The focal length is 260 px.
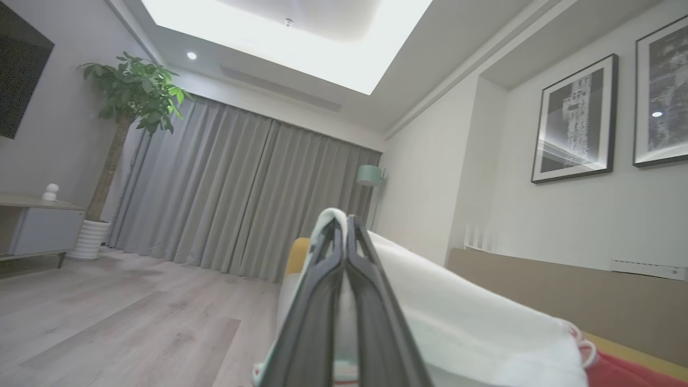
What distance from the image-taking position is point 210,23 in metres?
2.504

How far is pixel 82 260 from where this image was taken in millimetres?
2203

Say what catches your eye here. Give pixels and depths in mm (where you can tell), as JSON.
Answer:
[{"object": "low cabinet", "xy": [37, 225]}, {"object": "wooden floor", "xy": [119, 317], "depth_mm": 1469}, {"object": "potted plant", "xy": [134, 97], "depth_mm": 2268}]

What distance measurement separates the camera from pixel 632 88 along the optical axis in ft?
3.639

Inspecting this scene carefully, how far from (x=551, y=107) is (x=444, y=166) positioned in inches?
28.95

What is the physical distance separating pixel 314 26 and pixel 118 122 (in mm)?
2033

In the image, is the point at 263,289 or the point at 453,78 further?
the point at 263,289

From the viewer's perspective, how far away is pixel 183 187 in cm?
312.3

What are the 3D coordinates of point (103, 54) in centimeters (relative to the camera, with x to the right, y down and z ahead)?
(-208.7, -130.9, 216.9)

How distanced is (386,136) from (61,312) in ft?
11.530

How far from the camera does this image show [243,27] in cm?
249.6

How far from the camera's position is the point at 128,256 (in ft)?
9.012

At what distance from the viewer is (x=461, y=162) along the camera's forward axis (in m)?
1.813

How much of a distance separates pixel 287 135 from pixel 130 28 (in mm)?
1850

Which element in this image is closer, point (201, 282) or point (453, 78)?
point (453, 78)

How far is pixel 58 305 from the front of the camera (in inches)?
54.82

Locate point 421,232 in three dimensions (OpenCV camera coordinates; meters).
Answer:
(0.626, 0.222, 2.094)
